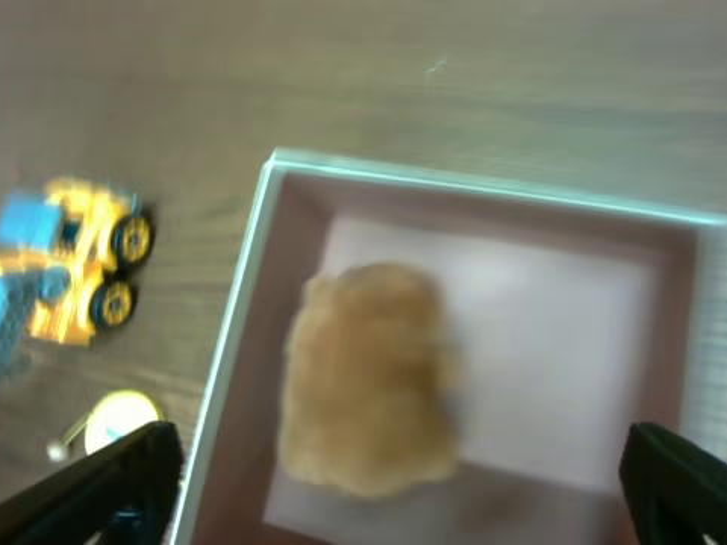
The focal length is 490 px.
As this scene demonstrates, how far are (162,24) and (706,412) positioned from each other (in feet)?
1.446

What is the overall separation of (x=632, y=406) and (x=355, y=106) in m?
0.246

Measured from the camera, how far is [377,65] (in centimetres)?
32.7

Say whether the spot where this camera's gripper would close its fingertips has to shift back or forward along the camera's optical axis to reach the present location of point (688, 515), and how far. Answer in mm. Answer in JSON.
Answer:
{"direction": "back", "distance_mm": 25}

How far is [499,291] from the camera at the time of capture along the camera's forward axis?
11.06 inches

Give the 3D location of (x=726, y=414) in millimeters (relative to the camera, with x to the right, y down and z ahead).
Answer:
(190, 74, 244)

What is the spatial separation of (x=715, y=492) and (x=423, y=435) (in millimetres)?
165

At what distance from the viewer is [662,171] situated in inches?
10.68

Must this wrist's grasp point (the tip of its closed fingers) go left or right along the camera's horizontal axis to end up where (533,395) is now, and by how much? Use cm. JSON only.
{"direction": "right", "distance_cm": 8.9}

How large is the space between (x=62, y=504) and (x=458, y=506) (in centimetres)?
24.0

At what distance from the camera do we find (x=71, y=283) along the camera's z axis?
0.302 metres

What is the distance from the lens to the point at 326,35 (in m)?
0.340

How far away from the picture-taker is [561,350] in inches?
10.51

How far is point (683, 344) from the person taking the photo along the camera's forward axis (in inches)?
9.98

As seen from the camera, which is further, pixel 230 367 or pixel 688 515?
pixel 230 367

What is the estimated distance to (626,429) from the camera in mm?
253

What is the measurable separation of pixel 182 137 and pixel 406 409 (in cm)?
25.4

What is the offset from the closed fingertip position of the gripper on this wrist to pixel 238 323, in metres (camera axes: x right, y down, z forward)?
(-0.062, -0.011, 0.132)

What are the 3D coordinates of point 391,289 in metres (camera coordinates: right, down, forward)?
(0.014, 0.008, 0.235)

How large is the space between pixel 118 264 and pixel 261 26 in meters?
0.193

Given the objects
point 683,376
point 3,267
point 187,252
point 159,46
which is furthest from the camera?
point 159,46

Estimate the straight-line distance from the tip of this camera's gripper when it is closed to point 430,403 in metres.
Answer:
0.136

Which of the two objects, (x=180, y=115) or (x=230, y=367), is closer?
(x=230, y=367)

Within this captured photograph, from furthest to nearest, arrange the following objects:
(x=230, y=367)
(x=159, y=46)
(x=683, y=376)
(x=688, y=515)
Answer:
(x=159, y=46) → (x=683, y=376) → (x=230, y=367) → (x=688, y=515)

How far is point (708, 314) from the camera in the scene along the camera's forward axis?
25.3 centimetres

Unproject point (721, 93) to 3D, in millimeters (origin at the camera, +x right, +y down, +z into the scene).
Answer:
(208, -104, 270)
